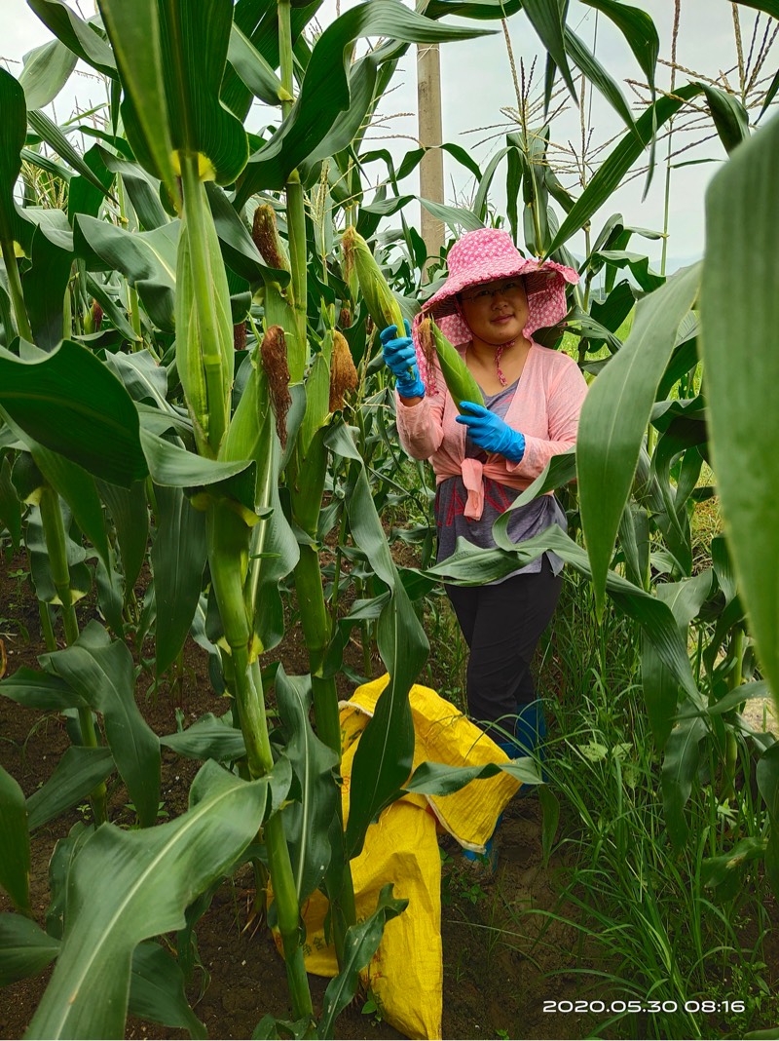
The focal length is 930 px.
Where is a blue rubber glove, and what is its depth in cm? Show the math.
Location: (401, 362)
Endpoints: (390, 326), (414, 397)
Size in pixels = sqrt((414 - 390)^2 + (397 - 326)^2) = 75 px
True size ≈ 14.2 cm
Depth = focal length * true size / size in pixels = 930 * 14.2 / 75 = 176.1 cm
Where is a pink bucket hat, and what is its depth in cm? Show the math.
Location: (487, 268)
Endpoints: (414, 320), (570, 268)
Size in pixels = sqrt((570 - 414)^2 + (320 - 268)^2) = 164 px
True size ≈ 35.2 cm
Depth = focal length * true size / size in pixels = 930 * 35.2 / 164 = 199.6 cm
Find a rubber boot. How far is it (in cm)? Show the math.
Location: (486, 857)
Endpoints: (475, 871), (502, 814)
Size in pixels = sqrt((502 - 475)^2 + (871 - 814)^2) = 63 px
True size ≈ 13.1 cm
Depth = focal length * true size / size in pixels = 930 * 13.1 / 63 = 193.4 cm
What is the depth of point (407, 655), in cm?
138.4
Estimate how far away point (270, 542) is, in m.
1.255
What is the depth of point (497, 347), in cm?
211.2
